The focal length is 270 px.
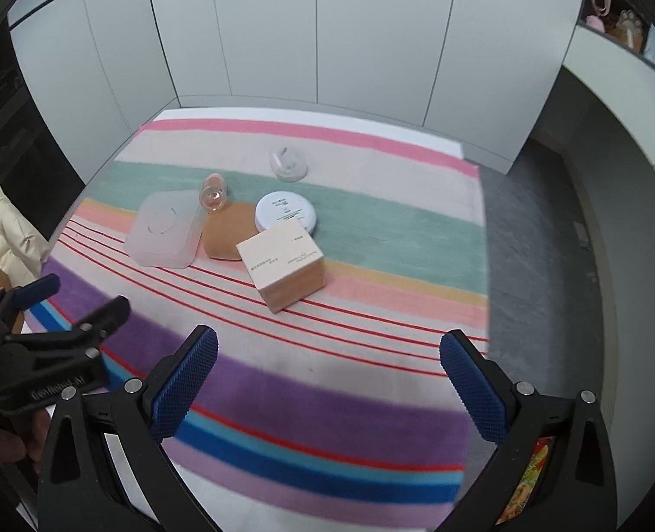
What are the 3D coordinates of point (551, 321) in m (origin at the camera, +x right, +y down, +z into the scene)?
(0.770, 0.202, 0.666)

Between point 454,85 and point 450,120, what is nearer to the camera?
point 454,85

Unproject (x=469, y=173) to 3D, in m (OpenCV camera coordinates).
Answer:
(0.189, -0.121, 0.304)

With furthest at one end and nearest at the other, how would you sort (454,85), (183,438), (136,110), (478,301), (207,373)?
(136,110) > (454,85) > (478,301) > (183,438) > (207,373)

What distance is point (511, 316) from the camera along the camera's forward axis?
684 millimetres

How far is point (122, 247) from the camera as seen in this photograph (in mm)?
246

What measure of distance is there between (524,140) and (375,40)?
711 millimetres

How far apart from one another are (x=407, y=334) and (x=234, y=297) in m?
0.151

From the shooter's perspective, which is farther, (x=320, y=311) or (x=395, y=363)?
(x=320, y=311)

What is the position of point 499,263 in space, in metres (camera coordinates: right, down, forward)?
(0.577, -0.002, 0.768)

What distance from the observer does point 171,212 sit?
0.235 metres

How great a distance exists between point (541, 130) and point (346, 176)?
1705 mm

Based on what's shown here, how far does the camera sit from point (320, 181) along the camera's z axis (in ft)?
0.946

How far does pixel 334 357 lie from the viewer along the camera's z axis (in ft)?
0.665

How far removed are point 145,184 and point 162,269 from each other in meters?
0.152

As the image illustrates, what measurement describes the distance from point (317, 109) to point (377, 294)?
1114 millimetres

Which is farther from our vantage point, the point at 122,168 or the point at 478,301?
the point at 122,168

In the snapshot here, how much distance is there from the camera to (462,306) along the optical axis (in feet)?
0.726

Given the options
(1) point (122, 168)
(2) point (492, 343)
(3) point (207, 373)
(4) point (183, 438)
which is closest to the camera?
(3) point (207, 373)

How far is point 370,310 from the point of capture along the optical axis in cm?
22.1

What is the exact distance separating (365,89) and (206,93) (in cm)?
86.9

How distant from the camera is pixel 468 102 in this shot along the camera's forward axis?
77.7 centimetres

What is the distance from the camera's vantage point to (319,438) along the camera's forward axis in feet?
0.564
